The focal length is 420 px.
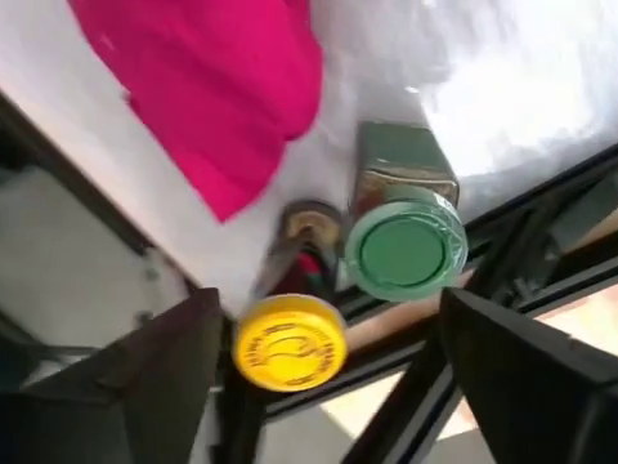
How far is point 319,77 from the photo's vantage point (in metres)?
0.191

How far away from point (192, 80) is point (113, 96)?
95 millimetres

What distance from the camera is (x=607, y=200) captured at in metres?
0.217

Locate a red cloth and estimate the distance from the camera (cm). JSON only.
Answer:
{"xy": [223, 90], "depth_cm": 18.2}

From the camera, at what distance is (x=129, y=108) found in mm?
249

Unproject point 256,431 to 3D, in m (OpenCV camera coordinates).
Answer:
(-0.036, 0.135, 0.281)

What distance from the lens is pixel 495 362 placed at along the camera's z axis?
0.082 meters

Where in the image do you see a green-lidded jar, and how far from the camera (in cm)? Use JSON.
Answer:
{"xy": [404, 245], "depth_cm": 15.4}

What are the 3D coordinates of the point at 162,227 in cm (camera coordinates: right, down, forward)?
(-10.4, -0.3, 29.3)

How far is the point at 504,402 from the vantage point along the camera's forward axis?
0.080m

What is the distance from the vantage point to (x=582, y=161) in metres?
0.235

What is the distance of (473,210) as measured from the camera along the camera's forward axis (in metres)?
0.258

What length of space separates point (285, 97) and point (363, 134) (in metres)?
0.057

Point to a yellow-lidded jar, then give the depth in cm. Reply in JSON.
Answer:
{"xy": [289, 342], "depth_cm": 18.1}

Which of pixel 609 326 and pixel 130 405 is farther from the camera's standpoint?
pixel 609 326

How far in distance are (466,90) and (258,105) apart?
0.113 metres

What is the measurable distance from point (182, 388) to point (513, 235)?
0.672 feet

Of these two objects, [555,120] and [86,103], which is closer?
[555,120]

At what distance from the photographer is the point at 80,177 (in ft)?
0.913

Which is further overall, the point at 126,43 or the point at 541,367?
the point at 126,43
